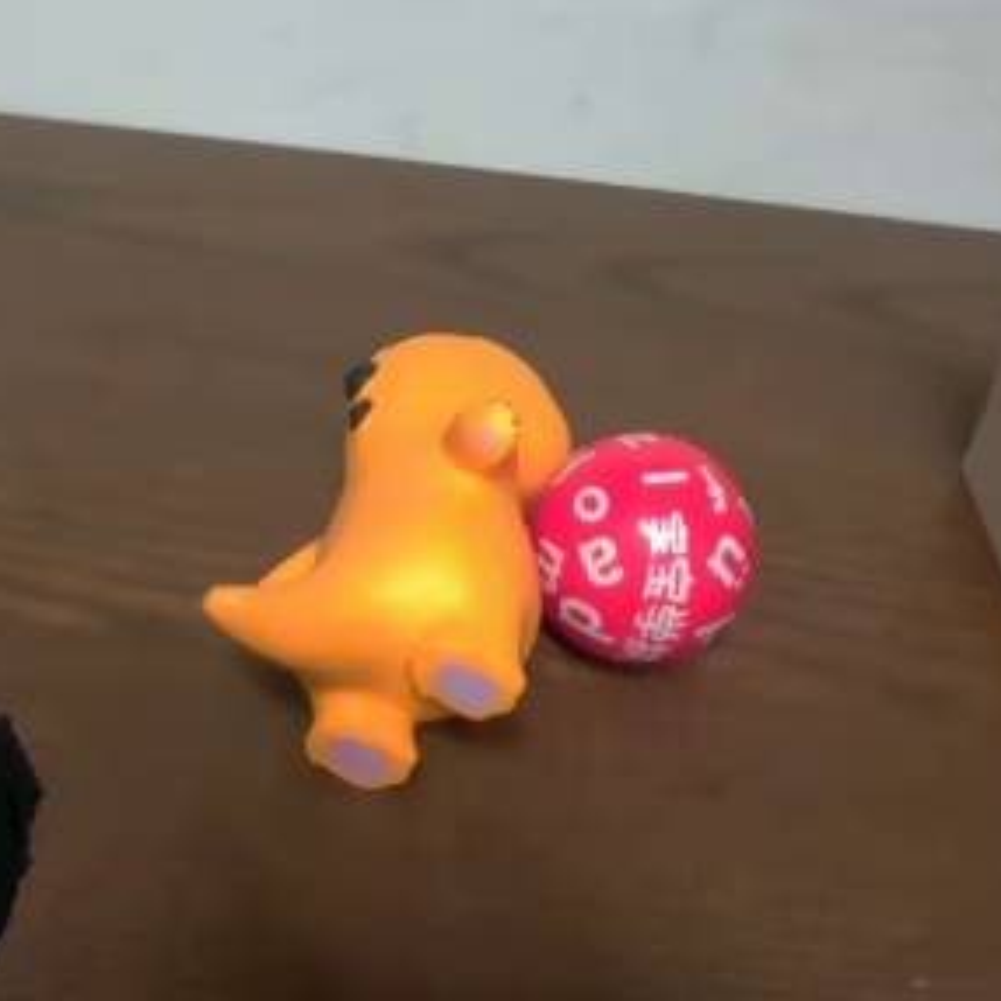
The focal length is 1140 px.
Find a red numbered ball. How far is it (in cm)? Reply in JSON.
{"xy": [645, 530], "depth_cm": 29.1}
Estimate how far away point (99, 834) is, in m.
0.263
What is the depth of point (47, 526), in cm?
34.6
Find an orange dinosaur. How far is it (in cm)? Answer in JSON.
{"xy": [393, 614], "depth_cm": 25.3}
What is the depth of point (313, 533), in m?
0.359
